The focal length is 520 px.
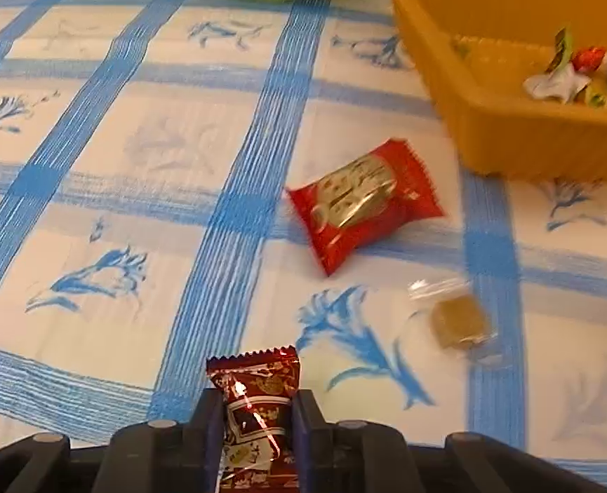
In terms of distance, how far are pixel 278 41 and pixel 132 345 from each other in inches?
9.55

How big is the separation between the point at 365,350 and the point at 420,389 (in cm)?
2.7

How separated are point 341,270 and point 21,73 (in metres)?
0.269

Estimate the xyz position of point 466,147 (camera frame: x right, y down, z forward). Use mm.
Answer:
(85, -52, 261)

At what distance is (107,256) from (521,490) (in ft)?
0.663

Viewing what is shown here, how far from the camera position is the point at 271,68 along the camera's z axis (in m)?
0.330

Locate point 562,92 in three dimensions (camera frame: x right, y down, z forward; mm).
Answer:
(170, -101, 302)

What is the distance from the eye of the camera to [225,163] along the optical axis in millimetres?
272

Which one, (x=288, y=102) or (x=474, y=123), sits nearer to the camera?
(x=474, y=123)

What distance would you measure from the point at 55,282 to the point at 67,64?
0.189 m

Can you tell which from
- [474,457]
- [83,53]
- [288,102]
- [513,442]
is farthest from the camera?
[83,53]

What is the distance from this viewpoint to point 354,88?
1.058ft

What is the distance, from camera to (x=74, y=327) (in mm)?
205

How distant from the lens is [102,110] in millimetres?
296

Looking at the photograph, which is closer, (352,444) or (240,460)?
(352,444)

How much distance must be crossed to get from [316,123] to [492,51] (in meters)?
0.178

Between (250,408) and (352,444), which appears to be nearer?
(352,444)

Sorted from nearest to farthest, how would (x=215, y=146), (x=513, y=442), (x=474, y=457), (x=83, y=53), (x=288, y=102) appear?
(x=474, y=457)
(x=513, y=442)
(x=215, y=146)
(x=288, y=102)
(x=83, y=53)

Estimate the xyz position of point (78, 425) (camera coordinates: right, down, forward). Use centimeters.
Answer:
(-8.5, 6.8, 17.8)

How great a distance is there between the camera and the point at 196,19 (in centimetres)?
36.9

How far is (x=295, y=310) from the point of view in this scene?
219 mm

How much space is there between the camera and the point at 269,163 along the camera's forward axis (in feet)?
0.900

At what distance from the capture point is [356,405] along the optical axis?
0.193 meters
